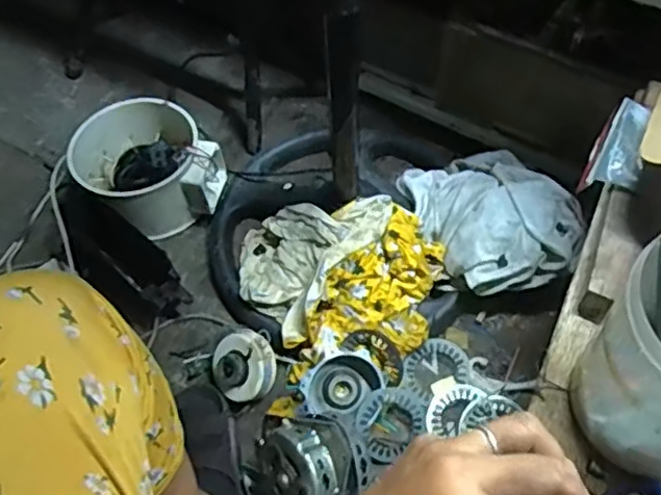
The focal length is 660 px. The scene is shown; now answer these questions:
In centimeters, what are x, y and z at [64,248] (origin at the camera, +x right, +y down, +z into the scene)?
(-41.0, 0.1, 103.7)

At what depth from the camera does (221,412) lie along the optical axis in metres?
0.873

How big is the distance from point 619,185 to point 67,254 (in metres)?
0.790

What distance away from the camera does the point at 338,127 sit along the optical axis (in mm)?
819

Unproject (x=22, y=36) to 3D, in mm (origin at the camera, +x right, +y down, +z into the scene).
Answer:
(-578, -396, 1265)

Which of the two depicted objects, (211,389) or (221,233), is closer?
(211,389)

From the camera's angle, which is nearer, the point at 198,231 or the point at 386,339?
the point at 386,339

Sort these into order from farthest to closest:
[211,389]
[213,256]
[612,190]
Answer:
[213,256], [211,389], [612,190]

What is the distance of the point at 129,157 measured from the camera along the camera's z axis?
1049mm

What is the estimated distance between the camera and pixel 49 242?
109.2 centimetres

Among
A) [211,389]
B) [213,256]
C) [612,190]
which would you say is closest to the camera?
[612,190]

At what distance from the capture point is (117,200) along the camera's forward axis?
100.2cm

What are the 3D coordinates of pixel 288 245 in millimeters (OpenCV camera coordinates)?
(-61, -2, 977)

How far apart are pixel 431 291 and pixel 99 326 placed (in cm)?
55.1

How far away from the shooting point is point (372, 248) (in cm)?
91.9

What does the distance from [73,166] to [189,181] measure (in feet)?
0.649

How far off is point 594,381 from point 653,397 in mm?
55

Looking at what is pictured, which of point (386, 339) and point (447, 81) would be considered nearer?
point (386, 339)

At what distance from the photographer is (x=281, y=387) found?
0.924 metres

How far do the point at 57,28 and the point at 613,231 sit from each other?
1.093m

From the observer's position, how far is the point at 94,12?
1.278 meters

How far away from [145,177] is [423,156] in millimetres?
464

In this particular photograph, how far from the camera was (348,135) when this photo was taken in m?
0.852
